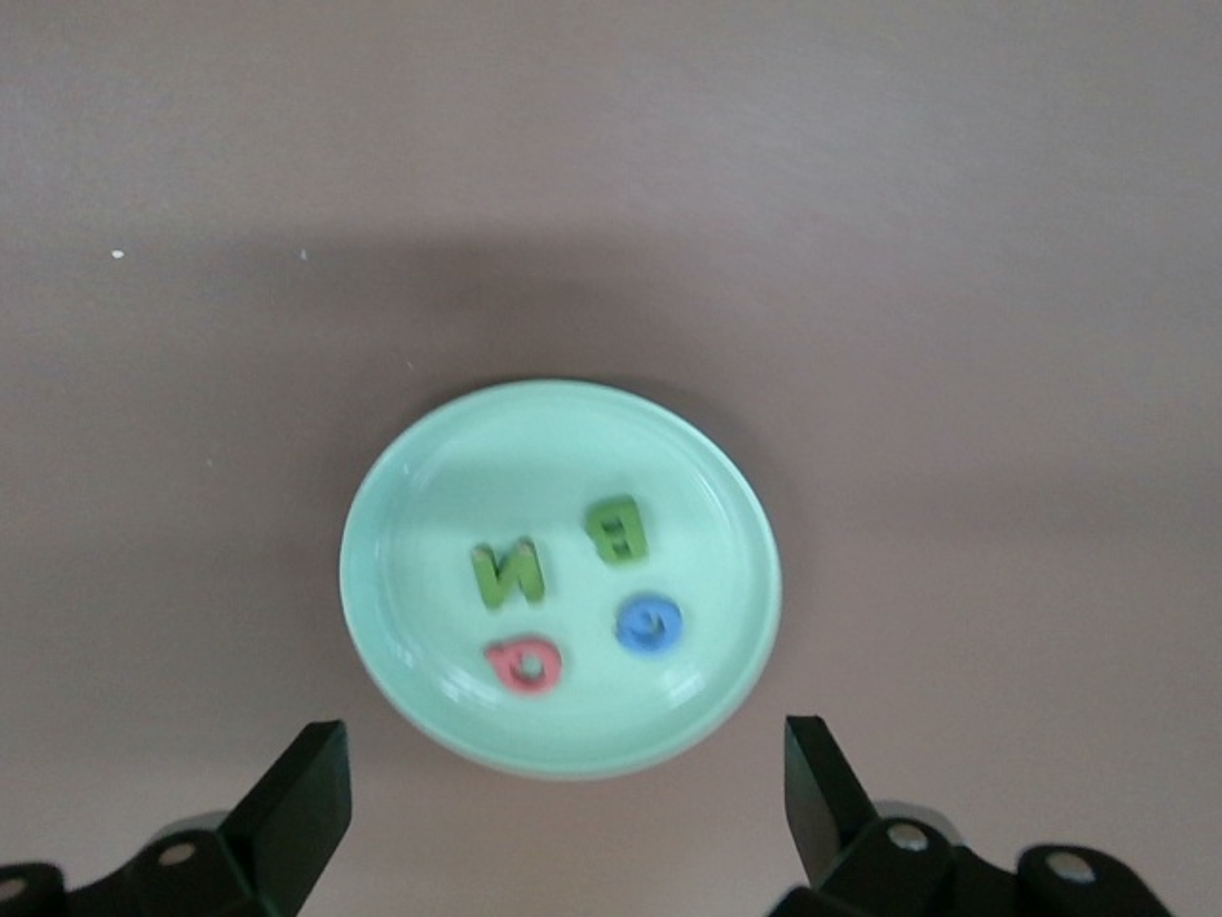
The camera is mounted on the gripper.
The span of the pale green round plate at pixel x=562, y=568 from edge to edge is 19.7 cm.
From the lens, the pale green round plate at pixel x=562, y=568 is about 35.3 cm away.
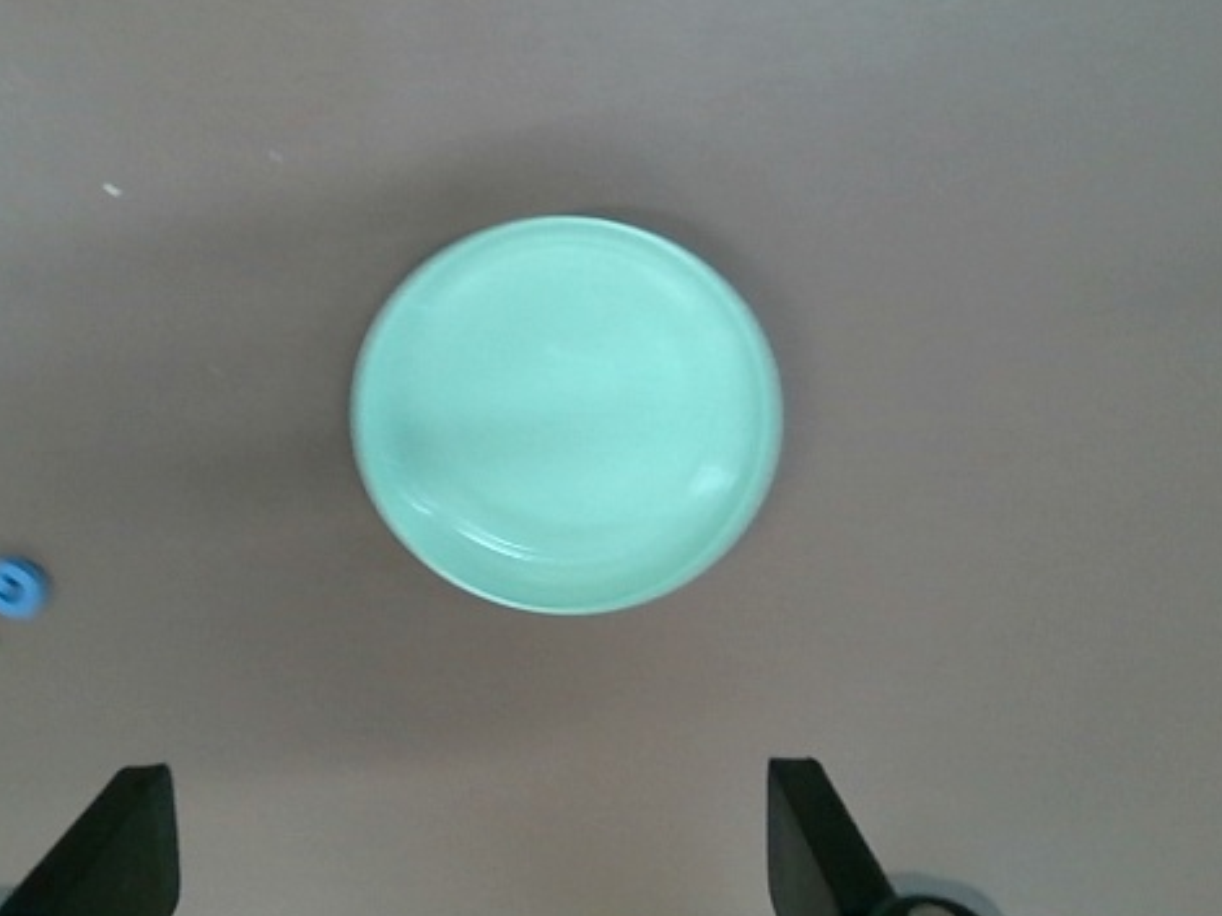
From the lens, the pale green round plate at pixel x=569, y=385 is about 49.1 cm away.
